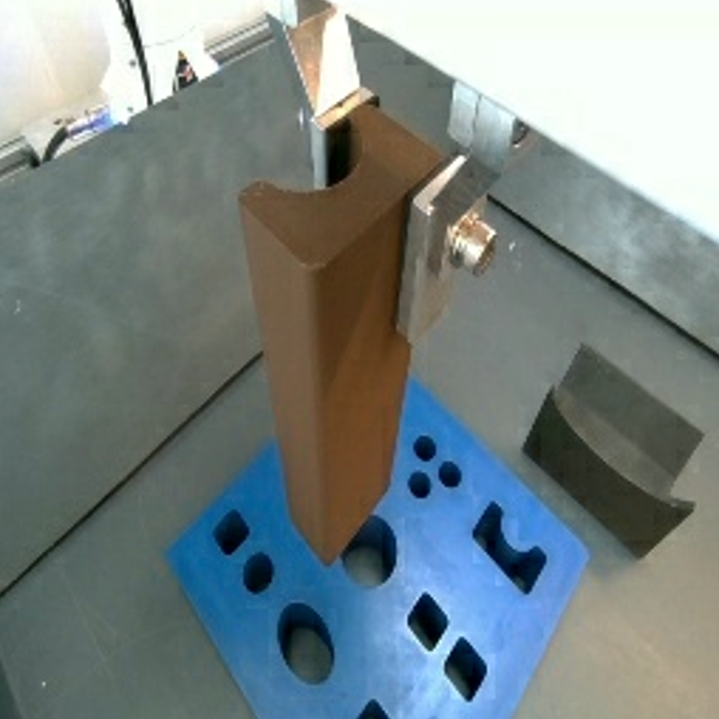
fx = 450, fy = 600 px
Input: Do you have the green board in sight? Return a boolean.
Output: False
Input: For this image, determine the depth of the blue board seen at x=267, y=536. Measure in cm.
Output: About 33.3 centimeters.
